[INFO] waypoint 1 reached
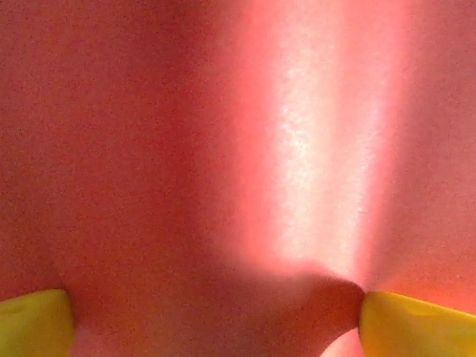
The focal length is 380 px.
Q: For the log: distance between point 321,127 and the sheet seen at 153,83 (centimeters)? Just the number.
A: 3.4
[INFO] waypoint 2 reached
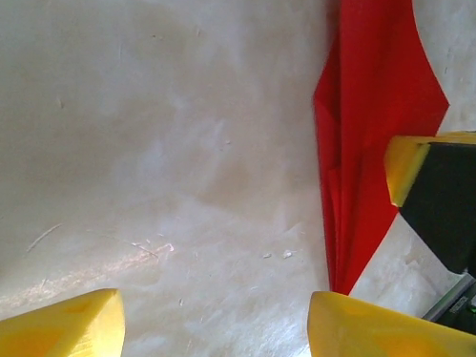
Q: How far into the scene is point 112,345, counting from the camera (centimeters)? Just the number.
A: 8.4
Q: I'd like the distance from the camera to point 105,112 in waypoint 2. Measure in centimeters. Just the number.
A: 11.7
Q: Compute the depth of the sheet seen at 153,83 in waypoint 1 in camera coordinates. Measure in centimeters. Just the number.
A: 7.0
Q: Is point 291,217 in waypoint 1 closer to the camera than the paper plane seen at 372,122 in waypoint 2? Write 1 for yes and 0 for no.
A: 1
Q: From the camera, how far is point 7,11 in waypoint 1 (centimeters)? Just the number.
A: 6.3
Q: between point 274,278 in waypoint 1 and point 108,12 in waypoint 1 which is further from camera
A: point 274,278 in waypoint 1
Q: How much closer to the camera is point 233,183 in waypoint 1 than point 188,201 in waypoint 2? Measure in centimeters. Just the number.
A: 6.6
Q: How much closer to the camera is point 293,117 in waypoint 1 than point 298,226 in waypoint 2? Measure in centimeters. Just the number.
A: 12.4
